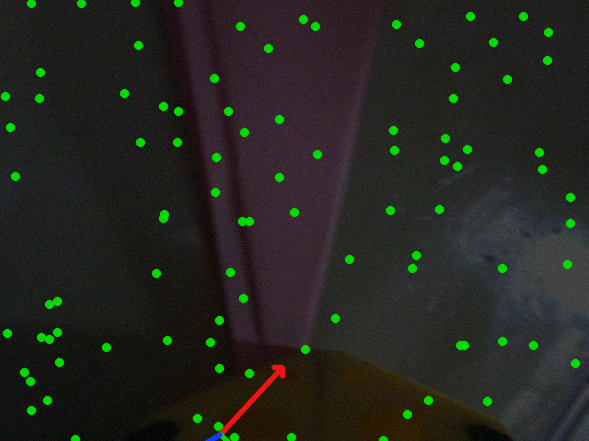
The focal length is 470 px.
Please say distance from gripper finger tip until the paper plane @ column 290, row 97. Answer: 5.1 centimeters
